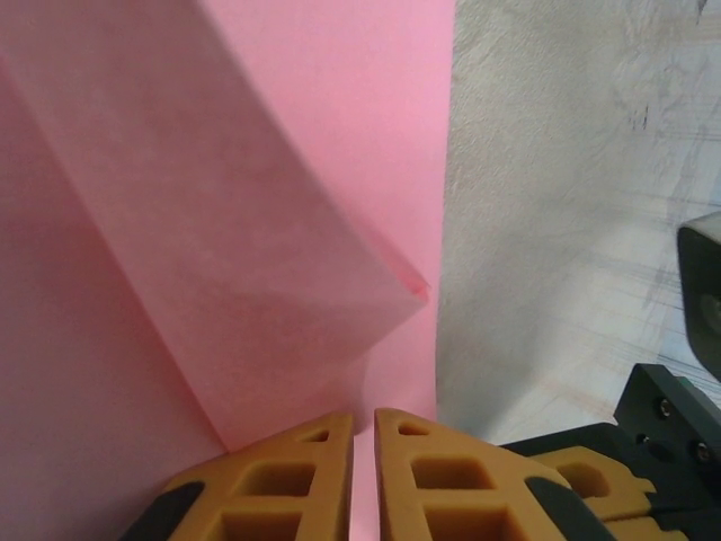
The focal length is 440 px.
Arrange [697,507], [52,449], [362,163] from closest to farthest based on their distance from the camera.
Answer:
[52,449] < [362,163] < [697,507]

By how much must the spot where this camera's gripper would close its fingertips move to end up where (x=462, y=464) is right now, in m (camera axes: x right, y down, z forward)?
(0.017, -0.002, -0.023)

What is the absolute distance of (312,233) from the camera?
7.0 centimetres

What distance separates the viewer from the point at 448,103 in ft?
0.289

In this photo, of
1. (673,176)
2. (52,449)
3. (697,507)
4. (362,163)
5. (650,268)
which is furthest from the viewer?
(650,268)

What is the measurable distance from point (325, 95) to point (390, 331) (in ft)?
0.165

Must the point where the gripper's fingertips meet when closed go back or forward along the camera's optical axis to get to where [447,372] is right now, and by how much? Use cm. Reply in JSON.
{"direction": "forward", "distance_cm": 3.0}

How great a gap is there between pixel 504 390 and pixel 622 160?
11.5 cm

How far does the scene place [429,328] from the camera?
0.108 metres

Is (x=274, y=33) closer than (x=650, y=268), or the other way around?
(x=274, y=33)

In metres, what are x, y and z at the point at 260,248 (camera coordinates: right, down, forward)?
(-0.014, -0.003, 0.064)

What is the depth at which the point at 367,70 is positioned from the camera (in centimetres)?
7.0

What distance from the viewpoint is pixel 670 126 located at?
241mm

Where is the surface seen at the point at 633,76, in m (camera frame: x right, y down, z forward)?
(0.109, -0.075, 0.170)

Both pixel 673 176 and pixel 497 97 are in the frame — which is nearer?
pixel 497 97

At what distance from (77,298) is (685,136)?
349 mm

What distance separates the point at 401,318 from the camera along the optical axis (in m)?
0.096

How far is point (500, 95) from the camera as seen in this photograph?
10.3cm

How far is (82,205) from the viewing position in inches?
1.84

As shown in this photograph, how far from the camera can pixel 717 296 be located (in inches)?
3.69

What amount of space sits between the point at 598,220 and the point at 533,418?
0.311 feet

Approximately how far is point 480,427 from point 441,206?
95 mm

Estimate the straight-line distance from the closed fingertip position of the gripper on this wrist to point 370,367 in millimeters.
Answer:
13

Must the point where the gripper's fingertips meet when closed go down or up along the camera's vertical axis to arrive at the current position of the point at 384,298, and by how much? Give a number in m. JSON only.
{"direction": "up", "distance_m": 0.028}

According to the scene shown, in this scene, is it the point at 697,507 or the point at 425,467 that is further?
the point at 697,507

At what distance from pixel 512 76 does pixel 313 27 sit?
0.205 feet

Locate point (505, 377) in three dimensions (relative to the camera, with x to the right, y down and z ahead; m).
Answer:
(0.054, 0.040, 0.159)
